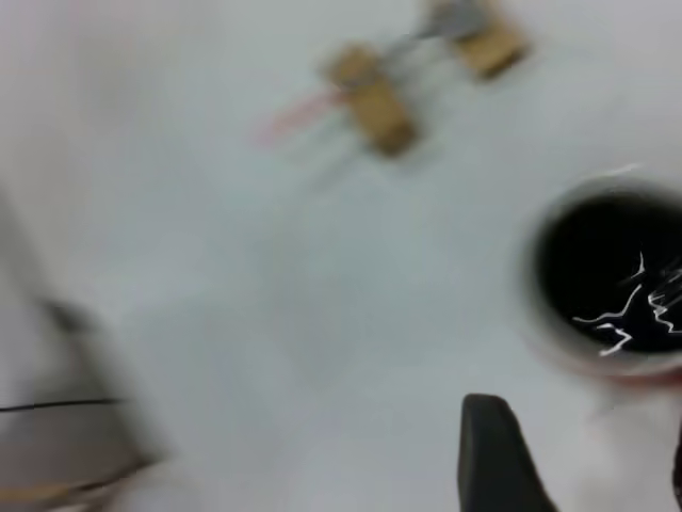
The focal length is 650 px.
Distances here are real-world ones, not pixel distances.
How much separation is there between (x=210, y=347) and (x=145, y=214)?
116 millimetres

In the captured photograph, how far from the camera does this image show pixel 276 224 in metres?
0.427

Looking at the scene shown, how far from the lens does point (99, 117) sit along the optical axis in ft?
1.680

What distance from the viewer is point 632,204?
325 mm

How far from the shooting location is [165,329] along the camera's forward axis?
43.9 cm

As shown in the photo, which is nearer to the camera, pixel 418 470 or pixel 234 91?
pixel 418 470

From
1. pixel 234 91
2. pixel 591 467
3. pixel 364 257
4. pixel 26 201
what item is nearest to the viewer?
pixel 591 467

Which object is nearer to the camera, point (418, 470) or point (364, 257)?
point (418, 470)

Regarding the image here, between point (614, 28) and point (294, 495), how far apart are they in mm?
324

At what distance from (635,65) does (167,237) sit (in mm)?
314

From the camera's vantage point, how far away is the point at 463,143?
0.390 m

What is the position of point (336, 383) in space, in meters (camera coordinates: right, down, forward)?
(0.001, 0.072, 0.385)

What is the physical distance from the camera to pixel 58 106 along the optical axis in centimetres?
53.4

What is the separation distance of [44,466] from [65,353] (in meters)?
0.077

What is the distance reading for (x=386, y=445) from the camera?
0.369 meters

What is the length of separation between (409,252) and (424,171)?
5.1 centimetres

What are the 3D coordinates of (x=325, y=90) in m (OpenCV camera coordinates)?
(-0.006, -0.115, 0.437)

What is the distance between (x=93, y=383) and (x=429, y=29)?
1.072 ft

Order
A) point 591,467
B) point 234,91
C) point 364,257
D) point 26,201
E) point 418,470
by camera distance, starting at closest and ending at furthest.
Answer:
point 591,467 < point 418,470 < point 364,257 < point 234,91 < point 26,201

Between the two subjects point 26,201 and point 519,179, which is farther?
point 26,201

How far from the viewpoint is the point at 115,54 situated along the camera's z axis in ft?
1.714

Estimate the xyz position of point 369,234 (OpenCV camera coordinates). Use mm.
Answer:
(21, -17, 400)

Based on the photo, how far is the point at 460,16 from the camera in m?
0.406
